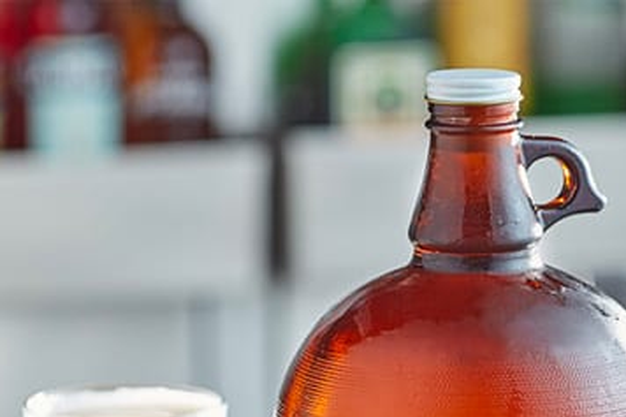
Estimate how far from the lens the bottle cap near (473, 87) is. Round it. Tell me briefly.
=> I'd estimate 1.3 metres.
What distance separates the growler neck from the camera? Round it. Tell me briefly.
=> It's 1.3 metres away.
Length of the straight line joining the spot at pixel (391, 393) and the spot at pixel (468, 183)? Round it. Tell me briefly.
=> approx 0.1 metres
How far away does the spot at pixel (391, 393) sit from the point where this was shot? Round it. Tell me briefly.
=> It's about 1.3 metres away.
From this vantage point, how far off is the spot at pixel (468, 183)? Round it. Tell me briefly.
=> It's roughly 1.3 metres from the lens.
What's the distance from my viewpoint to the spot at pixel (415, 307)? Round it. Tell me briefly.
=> It's about 1.3 metres away.
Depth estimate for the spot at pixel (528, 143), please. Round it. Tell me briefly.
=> Roughly 1.3 metres from the viewpoint.
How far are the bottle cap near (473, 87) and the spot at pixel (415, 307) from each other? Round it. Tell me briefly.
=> Somewhere around 0.1 metres.
